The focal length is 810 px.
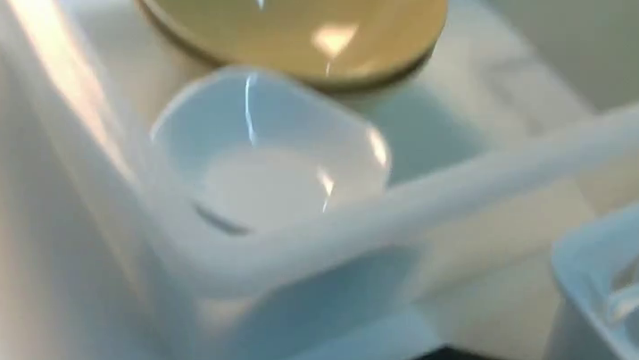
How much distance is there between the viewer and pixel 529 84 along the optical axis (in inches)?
29.34

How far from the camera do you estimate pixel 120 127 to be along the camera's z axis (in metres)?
0.379

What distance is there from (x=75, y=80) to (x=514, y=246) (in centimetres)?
30.5

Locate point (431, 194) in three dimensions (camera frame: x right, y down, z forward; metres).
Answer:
(0.054, 0.007, 0.392)

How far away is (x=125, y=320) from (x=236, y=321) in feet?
0.373

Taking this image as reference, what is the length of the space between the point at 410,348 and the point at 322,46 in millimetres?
259

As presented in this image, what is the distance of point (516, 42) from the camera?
793 millimetres

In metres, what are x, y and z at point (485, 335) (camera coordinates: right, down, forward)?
(0.109, 0.102, 0.522)

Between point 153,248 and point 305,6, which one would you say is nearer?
point 153,248

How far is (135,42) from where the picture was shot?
0.675 meters

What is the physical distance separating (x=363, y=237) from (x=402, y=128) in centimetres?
29.9

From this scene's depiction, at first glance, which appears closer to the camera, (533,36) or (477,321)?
(477,321)

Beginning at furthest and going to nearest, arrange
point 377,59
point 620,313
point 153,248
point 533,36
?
point 533,36 > point 377,59 > point 620,313 > point 153,248

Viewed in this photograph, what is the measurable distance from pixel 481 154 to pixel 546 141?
22.0cm

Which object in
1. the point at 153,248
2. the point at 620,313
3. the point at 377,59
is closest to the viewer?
the point at 153,248

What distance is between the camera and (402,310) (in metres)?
0.522

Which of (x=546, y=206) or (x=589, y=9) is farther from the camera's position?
(x=589, y=9)

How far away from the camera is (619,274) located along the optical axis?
0.484 metres

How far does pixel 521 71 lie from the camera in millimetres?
757

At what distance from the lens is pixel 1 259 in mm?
494

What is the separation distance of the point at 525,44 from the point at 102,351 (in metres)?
0.512

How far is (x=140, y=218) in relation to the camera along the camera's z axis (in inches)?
13.77

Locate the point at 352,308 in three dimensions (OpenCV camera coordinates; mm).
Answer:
(19, 75, 466)
